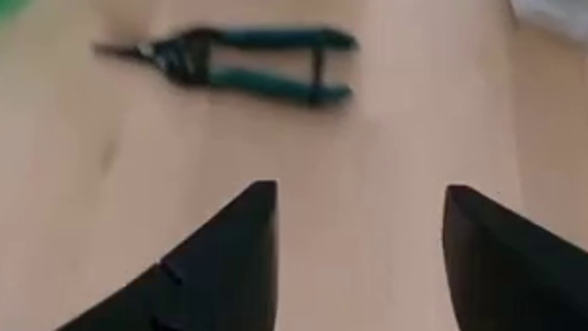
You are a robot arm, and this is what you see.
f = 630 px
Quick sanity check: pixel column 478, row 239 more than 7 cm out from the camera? Yes
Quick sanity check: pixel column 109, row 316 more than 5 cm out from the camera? Yes
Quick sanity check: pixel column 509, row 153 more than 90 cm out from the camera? No
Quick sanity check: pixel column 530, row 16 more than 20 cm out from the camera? Yes
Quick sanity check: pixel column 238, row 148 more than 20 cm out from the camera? Yes
